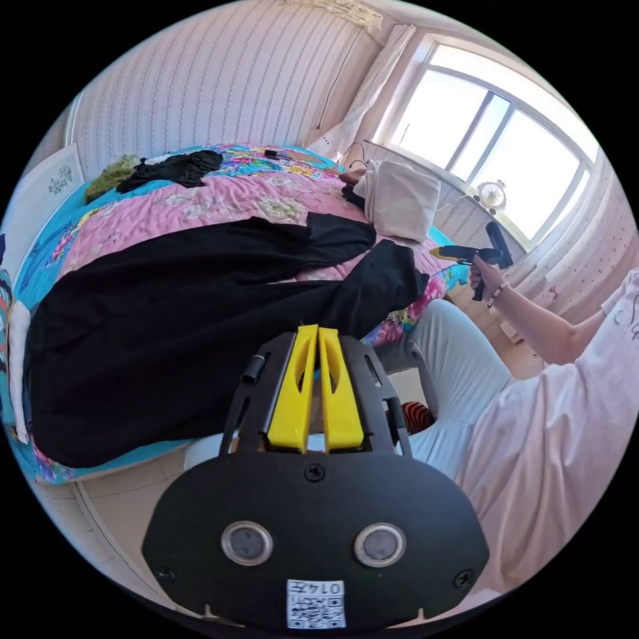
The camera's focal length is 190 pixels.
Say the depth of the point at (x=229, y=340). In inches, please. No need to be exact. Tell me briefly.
It's roughly 12 inches from the lens.

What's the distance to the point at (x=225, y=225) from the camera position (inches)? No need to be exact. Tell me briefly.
21 inches from the camera.

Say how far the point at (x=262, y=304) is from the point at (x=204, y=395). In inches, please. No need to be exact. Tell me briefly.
About 8 inches apart.

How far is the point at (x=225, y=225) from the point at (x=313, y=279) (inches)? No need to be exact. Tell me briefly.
15 inches or so.

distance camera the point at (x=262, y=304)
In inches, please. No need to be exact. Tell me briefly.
15 inches from the camera.

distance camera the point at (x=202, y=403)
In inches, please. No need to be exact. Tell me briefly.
It's 10 inches away.

